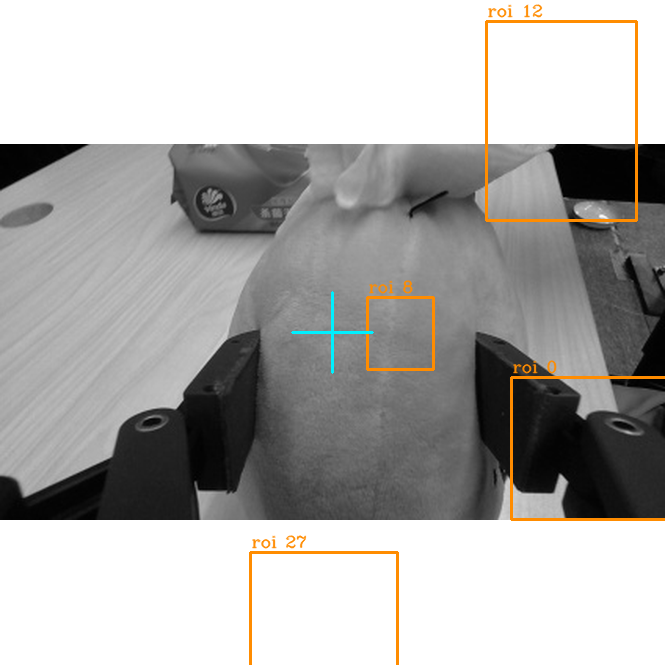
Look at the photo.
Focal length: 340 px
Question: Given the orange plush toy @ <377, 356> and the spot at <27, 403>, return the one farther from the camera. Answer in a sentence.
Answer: The spot at <27, 403> is further.

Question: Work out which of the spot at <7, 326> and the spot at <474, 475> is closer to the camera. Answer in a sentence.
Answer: The spot at <474, 475> is closer to the camera.

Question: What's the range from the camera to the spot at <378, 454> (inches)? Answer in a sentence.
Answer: That's 2.9 inches.

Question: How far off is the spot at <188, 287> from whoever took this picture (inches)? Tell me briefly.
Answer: Looks like 10.2 inches.

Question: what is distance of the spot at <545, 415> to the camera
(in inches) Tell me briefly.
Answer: Depth: 2.6 inches.

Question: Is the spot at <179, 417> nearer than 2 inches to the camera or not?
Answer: No.

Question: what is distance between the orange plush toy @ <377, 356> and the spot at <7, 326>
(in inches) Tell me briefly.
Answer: ~11.6 inches

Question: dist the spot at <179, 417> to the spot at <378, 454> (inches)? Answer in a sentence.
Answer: I'd say 1.7 inches.

